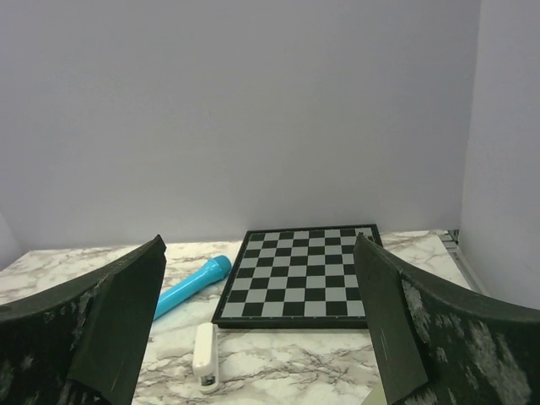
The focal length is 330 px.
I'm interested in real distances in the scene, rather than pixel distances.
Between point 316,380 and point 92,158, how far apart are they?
713mm

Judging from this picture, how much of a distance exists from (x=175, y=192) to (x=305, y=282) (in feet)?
1.325

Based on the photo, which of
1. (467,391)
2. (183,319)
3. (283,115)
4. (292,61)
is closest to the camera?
(467,391)

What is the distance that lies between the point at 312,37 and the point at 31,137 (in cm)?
71.1

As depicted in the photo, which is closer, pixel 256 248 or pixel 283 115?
pixel 283 115

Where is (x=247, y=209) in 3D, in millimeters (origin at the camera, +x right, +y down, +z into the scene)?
(-61, 13, 821)

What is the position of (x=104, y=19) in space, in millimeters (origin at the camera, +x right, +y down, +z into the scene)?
(-344, -378, 670)

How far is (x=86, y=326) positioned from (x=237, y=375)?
45.7 cm

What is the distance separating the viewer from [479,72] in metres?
0.612

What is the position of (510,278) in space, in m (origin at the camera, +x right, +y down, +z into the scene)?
(0.401, 0.124, 0.552)

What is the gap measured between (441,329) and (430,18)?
2.270 ft

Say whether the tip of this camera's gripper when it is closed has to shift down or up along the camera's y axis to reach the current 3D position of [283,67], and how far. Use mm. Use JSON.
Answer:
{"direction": "up", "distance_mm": 297}

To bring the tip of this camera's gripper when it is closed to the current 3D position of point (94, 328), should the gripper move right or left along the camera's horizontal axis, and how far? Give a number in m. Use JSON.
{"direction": "left", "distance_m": 0.043}

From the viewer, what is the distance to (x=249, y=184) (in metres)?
0.790

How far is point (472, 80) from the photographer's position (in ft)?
2.085

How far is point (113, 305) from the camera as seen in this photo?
101 millimetres

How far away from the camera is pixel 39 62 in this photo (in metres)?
0.724

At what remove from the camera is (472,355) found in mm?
63

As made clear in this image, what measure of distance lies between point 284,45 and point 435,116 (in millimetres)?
338

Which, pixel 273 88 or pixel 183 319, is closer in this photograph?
pixel 183 319

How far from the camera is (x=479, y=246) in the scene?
26.21 inches

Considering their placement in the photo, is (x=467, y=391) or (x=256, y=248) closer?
(x=467, y=391)

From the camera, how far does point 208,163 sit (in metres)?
0.779

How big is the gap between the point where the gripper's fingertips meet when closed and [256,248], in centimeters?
62.1

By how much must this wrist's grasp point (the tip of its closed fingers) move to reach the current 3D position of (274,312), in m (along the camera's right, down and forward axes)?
(0.010, 0.165, 0.416)

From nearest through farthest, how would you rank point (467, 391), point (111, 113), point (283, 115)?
point (467, 391) < point (283, 115) < point (111, 113)

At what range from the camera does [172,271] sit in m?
0.759
